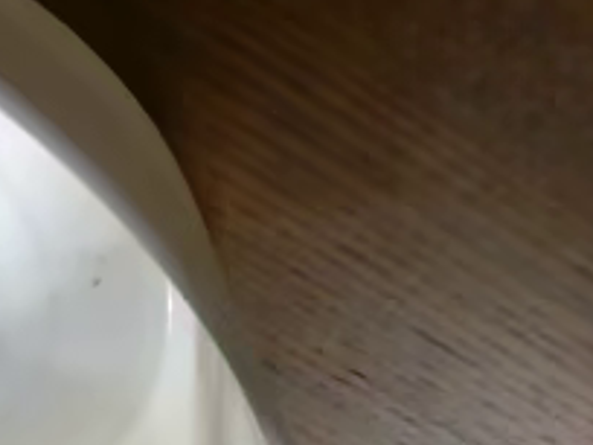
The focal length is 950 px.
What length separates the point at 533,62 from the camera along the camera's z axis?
109 mm

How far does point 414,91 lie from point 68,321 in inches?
2.01

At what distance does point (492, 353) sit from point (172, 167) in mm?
50

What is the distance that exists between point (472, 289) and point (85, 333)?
1.93 inches

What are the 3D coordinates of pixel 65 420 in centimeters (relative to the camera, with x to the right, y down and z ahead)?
(-3.1, 2.6, 12.4)

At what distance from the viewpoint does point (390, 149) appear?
114 millimetres

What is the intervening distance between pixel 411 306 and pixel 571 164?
27 millimetres

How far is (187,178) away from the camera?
0.378ft

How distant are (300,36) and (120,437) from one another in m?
0.057

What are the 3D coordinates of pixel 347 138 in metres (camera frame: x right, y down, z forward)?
(0.006, -0.010, 0.113)

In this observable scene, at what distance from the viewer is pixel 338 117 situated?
112 mm

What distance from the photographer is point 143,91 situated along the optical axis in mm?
110

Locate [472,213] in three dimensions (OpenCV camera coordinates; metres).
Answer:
(0.021, -0.001, 0.118)

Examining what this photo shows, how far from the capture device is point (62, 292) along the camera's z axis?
116 millimetres

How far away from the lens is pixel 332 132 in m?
0.112

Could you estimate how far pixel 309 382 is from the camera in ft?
0.425

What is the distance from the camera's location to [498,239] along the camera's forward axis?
0.119 metres
